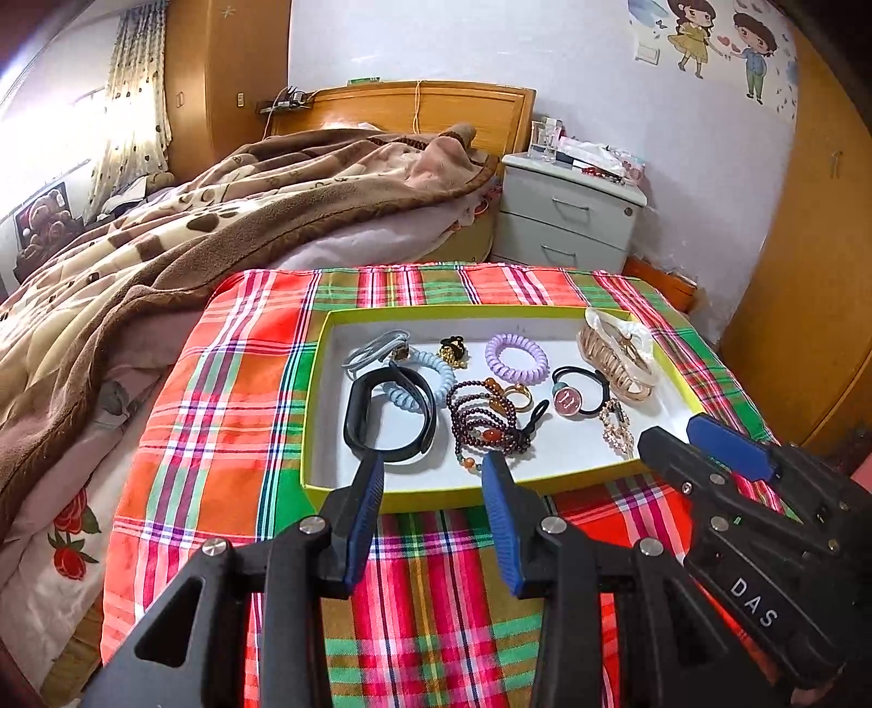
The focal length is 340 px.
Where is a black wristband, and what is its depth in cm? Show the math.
Location: (404, 377)
Edge pixels: (348, 404), (436, 420)
Size in the image = √((436 - 348)² + (420 - 404)²) = 89 px
True size ≈ 5.3 cm
Depth = focal length · true size / size in the image = 340 · 5.3 / 89 = 20.2 cm
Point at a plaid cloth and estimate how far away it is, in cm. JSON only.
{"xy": [431, 628], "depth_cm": 12.8}
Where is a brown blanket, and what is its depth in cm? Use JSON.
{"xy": [228, 232], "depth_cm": 40.2}
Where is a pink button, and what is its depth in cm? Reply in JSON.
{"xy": [567, 399], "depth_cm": 22.0}
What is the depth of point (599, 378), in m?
0.25
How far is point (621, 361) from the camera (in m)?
0.22
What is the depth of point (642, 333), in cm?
23.8
